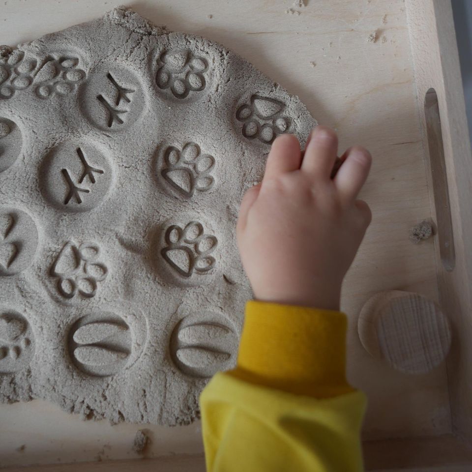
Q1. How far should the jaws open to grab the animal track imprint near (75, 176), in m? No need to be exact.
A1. 0.04 metres

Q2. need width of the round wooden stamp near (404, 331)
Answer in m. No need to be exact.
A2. 0.04 metres

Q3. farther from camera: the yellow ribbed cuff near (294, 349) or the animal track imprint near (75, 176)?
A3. the animal track imprint

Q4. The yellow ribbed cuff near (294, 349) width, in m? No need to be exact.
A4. 0.05 metres

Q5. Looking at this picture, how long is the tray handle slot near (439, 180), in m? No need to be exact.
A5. 0.10 metres

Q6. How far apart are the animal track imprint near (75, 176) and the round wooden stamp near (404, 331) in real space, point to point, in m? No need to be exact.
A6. 0.19 metres

